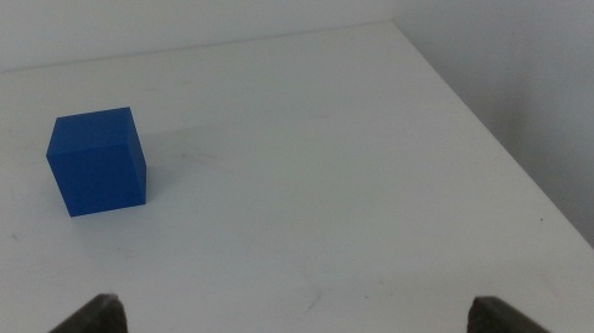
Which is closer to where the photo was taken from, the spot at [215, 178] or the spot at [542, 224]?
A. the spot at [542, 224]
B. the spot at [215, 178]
A
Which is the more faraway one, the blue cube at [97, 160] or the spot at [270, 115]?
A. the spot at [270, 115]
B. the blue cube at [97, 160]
A
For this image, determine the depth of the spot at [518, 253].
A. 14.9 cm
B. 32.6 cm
B
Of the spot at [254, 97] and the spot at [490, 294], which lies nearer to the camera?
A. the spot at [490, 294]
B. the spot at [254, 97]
A
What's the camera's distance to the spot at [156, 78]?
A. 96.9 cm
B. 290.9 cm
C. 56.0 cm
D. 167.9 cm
C
